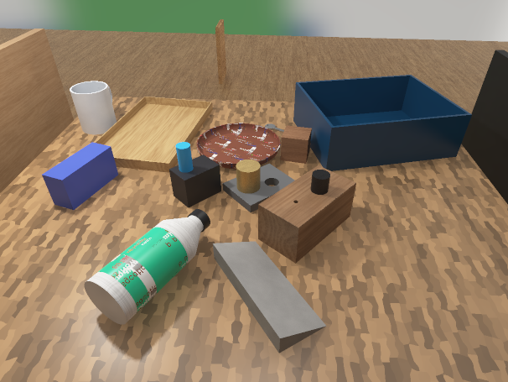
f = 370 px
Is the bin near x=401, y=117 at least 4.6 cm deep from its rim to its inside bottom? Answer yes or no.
yes
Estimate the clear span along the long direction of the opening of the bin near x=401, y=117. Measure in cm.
25.7 cm
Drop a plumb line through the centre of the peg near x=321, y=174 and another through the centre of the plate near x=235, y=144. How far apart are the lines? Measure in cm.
24.5 cm
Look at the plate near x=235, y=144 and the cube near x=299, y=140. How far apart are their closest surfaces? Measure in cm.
0.5 cm
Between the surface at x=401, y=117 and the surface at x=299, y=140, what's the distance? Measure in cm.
31.7 cm
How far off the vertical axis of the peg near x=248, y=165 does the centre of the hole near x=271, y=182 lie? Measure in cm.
4.1 cm
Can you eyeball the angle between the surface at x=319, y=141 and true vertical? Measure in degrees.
0 degrees
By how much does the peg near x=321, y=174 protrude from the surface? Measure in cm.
2.6 cm
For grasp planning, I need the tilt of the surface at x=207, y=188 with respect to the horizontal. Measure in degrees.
90 degrees
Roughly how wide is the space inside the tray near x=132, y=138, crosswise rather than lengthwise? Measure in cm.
16.0 cm
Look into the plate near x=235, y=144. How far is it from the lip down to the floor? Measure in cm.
1.6 cm
